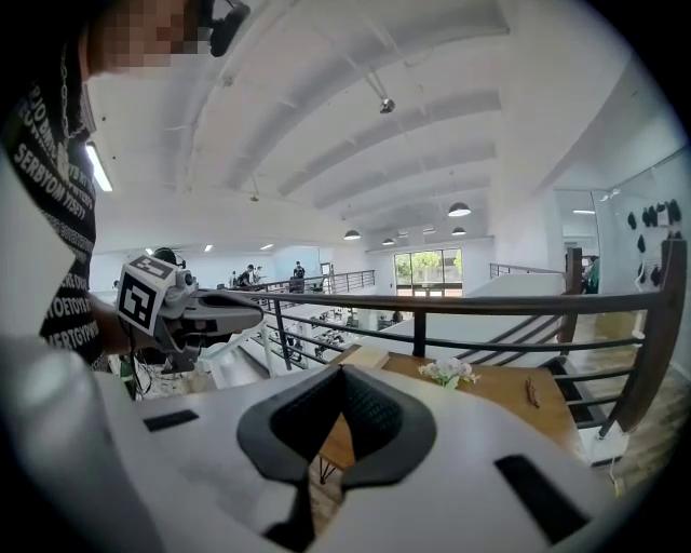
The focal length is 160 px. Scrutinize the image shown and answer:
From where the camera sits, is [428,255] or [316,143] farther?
[428,255]

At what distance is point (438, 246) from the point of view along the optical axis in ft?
18.597

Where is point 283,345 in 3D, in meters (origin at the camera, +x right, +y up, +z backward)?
(-0.672, -0.681, -1.643)

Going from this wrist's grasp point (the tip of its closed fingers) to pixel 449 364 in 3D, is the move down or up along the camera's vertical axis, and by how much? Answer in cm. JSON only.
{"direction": "down", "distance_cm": 25.4}

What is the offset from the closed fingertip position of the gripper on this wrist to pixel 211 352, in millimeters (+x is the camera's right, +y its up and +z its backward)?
(-891, -418, -754)

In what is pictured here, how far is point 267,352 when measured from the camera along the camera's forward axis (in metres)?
1.538

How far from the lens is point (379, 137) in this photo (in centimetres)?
247.5

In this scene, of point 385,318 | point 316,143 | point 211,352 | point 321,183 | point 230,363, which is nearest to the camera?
point 211,352

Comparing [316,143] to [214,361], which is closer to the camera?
[214,361]

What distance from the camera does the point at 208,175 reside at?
256.2 cm

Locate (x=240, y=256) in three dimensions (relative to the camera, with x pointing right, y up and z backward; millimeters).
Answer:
(-3755, 910, -5213)

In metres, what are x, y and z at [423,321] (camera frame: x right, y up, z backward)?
(0.394, -0.199, -0.771)

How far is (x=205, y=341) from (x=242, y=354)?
2732 mm

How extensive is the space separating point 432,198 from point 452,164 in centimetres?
157.2

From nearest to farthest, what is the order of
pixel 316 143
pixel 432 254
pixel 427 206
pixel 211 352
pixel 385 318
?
pixel 211 352, pixel 316 143, pixel 427 206, pixel 432 254, pixel 385 318

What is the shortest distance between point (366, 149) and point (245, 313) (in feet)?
12.227

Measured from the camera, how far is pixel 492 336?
1.549 m

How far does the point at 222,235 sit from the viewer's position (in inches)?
142.79

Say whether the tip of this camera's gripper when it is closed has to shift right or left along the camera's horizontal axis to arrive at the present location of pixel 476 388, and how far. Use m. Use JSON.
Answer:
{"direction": "right", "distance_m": 0.474}

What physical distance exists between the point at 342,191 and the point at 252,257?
12.524 ft

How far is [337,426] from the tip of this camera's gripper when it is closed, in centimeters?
48.1

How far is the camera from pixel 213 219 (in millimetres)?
3409

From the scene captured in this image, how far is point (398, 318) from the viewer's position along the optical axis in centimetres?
812.2

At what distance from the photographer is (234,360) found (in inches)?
81.59

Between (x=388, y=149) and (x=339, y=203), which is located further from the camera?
(x=339, y=203)

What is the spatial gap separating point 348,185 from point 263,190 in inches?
95.95

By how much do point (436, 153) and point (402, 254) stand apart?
387.8 centimetres
